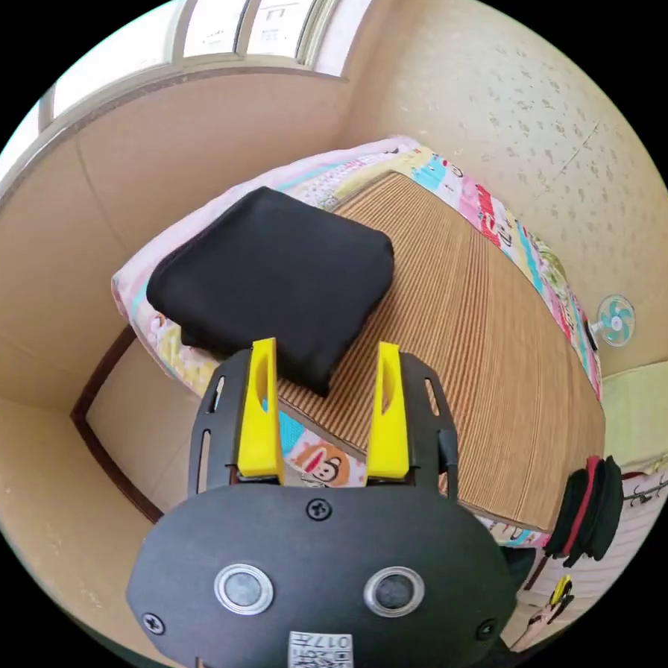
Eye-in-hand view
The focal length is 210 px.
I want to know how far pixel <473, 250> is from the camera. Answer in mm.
451

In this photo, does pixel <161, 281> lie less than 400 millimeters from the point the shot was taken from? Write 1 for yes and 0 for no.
1

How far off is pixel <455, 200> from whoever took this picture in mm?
586

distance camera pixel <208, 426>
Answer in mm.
68

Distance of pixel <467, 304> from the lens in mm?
344

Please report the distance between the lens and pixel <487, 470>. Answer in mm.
213

